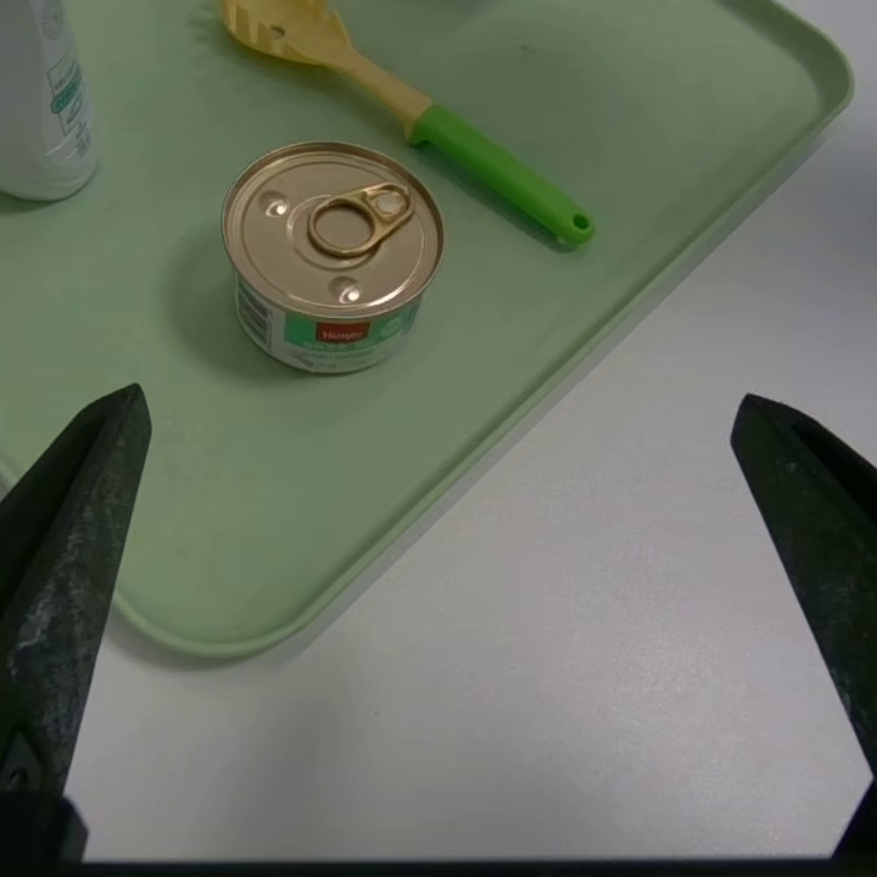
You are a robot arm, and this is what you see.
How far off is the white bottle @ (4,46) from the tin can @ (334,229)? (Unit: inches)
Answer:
Approximately 4.0 in.
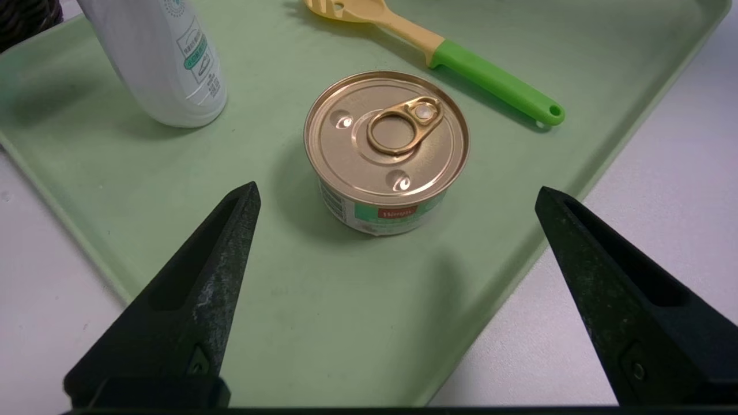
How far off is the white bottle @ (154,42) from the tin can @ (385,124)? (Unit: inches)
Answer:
Approximately 3.8 in.
